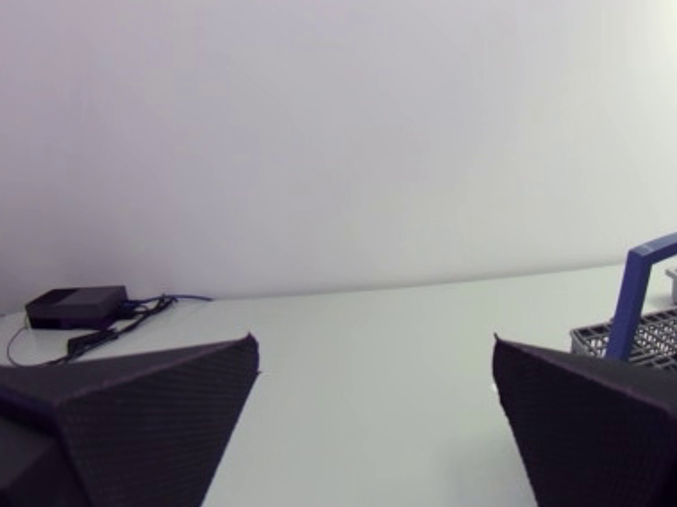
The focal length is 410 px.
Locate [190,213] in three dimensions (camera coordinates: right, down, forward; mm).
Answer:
(-305, -80, 789)

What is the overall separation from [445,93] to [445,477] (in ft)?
2.136

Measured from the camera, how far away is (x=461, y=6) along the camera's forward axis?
2.158 ft

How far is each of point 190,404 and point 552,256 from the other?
848 millimetres

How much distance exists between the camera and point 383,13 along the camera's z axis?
26.48 inches

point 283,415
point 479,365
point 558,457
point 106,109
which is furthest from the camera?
point 106,109

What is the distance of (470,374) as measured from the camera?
1.527ft

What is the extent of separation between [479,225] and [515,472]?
0.548 meters

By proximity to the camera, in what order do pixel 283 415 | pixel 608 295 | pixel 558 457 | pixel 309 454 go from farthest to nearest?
pixel 608 295
pixel 283 415
pixel 309 454
pixel 558 457

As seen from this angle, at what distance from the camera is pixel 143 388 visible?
6.1cm

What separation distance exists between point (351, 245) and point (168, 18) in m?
0.616

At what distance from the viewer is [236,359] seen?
0.093m

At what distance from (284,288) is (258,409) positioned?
15.43 inches

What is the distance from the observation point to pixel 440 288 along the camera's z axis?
0.758 metres

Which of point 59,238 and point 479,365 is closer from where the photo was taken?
point 479,365

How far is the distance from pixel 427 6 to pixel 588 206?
0.534 m

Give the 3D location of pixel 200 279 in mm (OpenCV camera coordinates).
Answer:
(-292, 55, 824)

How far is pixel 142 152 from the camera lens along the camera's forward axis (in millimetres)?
762

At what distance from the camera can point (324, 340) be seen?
607mm

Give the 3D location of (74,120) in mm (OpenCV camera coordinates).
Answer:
(-616, -295, 750)

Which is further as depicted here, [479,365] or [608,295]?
[608,295]

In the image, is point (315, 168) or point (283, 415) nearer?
point (283, 415)

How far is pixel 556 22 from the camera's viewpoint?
64.8 centimetres
